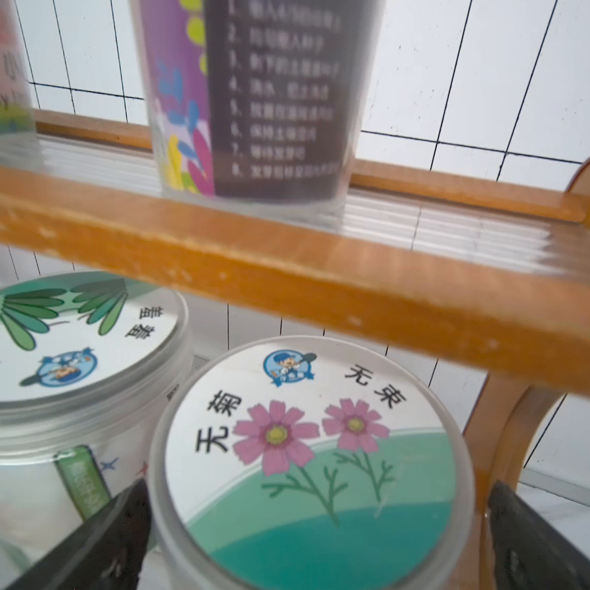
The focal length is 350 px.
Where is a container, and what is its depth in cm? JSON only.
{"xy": [311, 469], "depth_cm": 8.2}
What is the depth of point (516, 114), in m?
0.281
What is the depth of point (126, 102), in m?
0.392
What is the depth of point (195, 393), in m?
0.098
